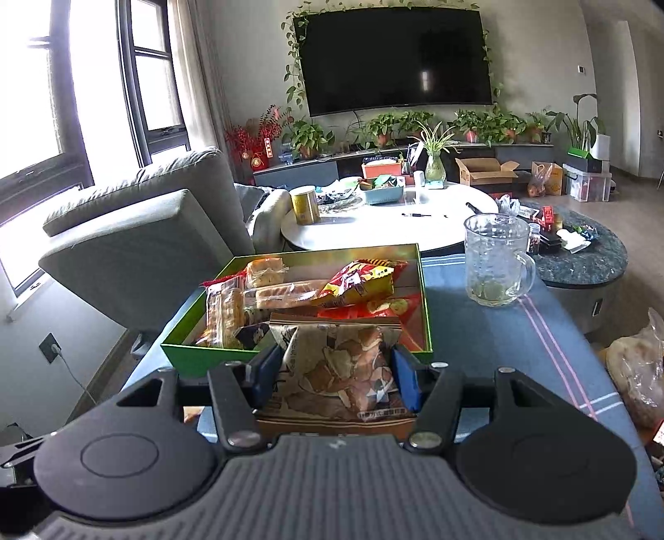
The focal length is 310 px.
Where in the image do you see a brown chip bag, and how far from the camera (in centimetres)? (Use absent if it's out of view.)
(340,370), 11.3 cm
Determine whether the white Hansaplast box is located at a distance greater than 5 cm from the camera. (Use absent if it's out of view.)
absent
